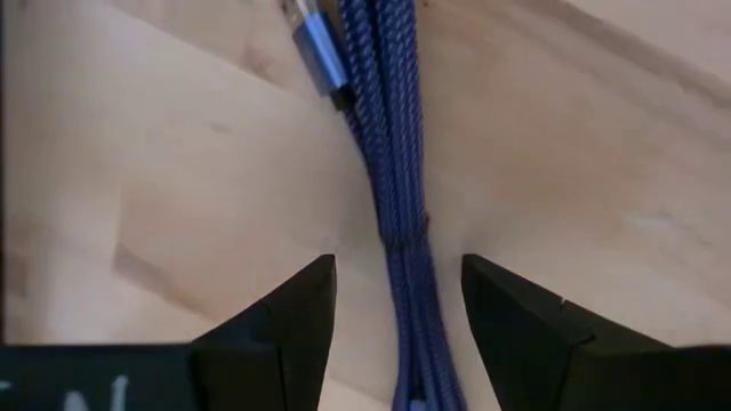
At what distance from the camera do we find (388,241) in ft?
0.367

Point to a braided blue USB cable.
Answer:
(394, 171)

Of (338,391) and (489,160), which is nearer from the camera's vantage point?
(489,160)

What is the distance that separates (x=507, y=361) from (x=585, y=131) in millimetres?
62

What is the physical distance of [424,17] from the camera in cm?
9.1

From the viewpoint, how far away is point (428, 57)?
0.310ft

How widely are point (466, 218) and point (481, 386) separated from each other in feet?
0.231

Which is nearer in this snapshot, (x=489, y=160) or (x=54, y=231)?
(x=489, y=160)

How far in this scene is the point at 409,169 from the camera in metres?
0.101

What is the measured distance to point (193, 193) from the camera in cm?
12.2

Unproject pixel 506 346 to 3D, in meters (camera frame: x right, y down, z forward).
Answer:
(0.030, 0.030, 0.080)

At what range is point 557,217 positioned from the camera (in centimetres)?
10.7

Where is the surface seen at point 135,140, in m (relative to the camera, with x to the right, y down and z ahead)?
(-0.074, -0.022, 0.117)

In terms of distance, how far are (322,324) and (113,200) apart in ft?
0.310

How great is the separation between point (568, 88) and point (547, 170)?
2.2 cm

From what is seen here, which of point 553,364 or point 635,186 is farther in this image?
point 635,186

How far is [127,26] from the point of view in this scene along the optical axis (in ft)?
0.334

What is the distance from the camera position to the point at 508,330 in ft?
0.257
